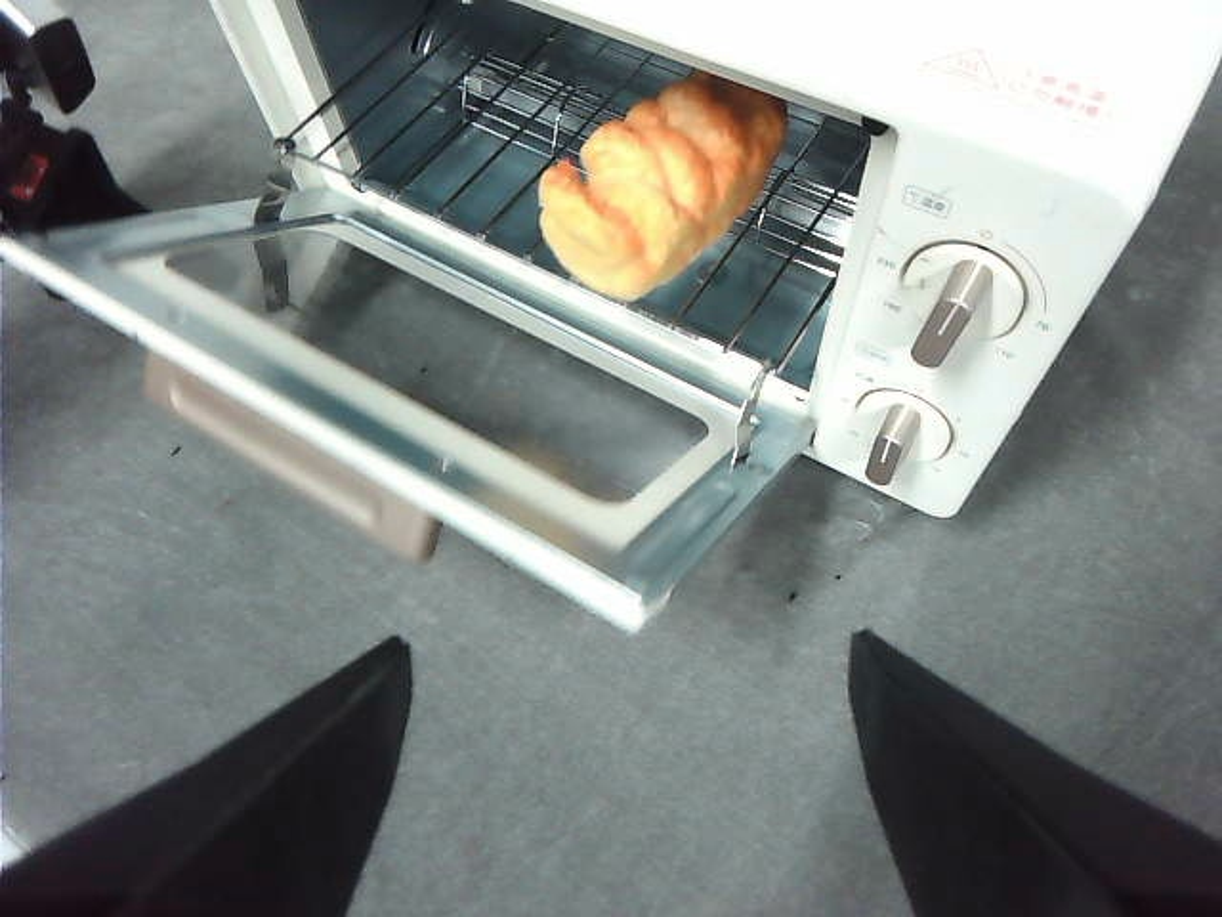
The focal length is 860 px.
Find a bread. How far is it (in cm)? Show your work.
Location: (680, 167)
Edge pixels: (622, 121), (715, 237)
Apparent span = sqrt((715 - 622)^2 + (237 - 121)^2) = 149 px
Real span: about 5.6 cm
Depth = focal length * real span / apparent span = 860 * 5.6 / 149 = 32.3 cm
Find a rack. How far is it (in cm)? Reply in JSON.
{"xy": [451, 119], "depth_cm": 48.6}
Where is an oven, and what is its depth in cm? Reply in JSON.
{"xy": [371, 325], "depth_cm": 46.2}
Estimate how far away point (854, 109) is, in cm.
23.6
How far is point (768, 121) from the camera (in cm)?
33.6
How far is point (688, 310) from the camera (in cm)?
42.4
